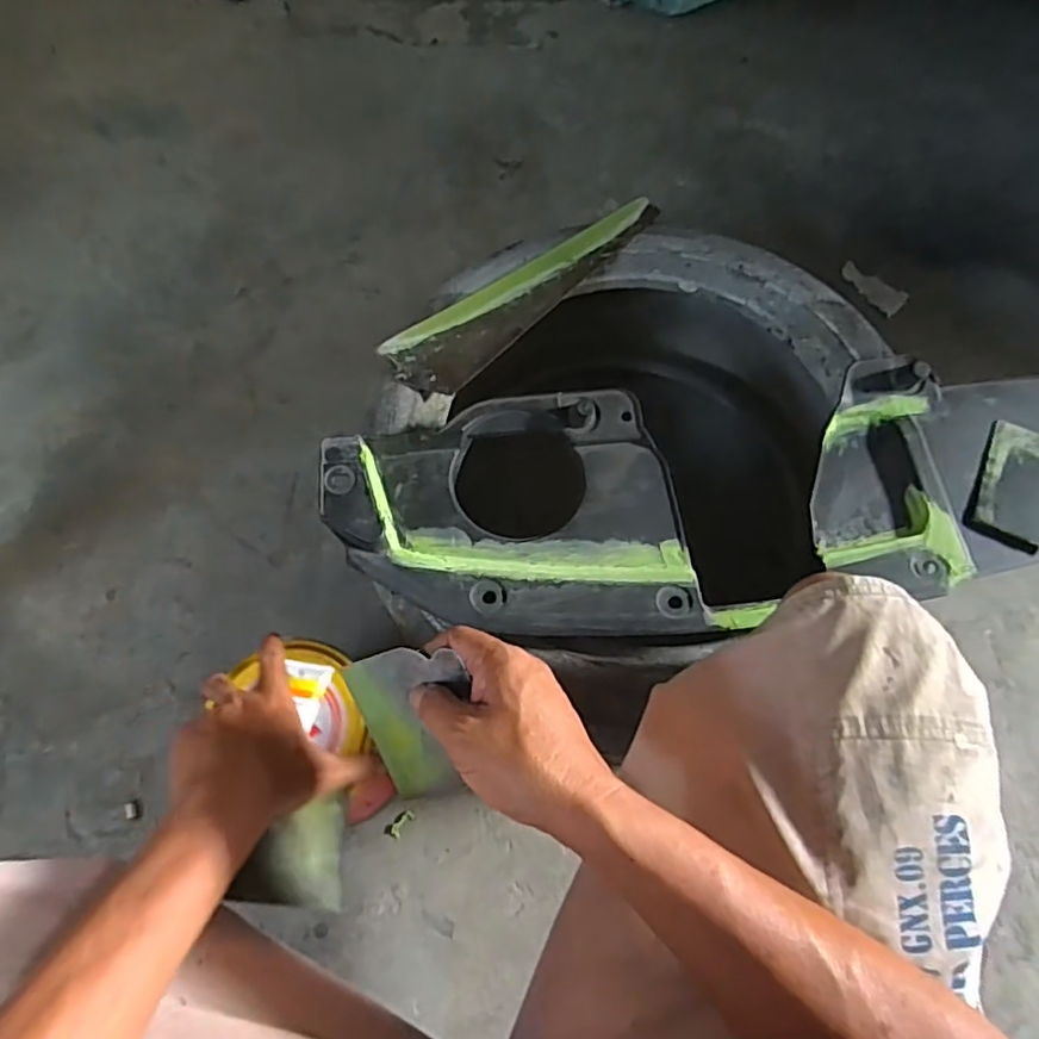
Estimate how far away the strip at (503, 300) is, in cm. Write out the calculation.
Edges: (391, 369), (656, 214)
Actual span ≈ 32.2 cm
Span in the image = sqrt((656 - 391)^2 + (369 - 214)^2) = 307 px
Focal length ≈ 690 px
Depth = focal length * actual span / span in the image = 690 * 32.2 / 307 = 72.4 cm
